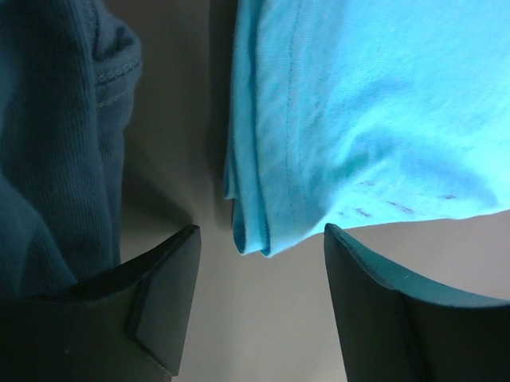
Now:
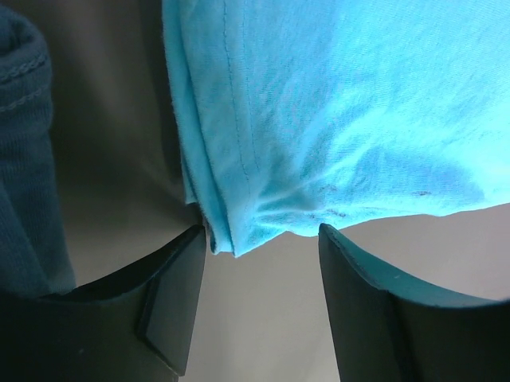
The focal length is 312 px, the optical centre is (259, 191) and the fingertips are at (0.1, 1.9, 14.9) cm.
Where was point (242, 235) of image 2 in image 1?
[278, 235]
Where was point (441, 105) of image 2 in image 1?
[465, 113]
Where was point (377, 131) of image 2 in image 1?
[409, 136]
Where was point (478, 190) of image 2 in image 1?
[492, 195]
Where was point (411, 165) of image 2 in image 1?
[440, 170]
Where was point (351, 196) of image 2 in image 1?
[387, 198]
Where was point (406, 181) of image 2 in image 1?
[436, 186]
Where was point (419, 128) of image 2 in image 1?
[445, 134]
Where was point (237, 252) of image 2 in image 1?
[270, 252]
